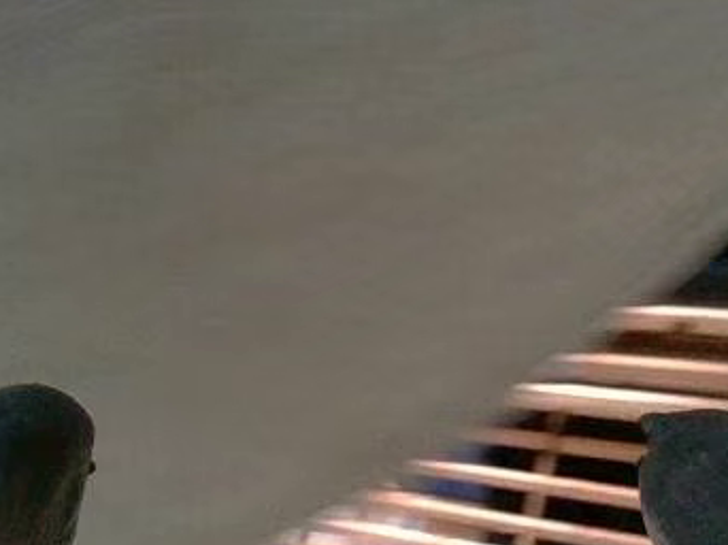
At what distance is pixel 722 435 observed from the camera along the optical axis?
89 mm

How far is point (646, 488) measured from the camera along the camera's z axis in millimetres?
102

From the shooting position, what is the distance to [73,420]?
9.5cm

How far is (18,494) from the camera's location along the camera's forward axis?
0.242 feet

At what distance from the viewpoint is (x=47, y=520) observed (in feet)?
0.27
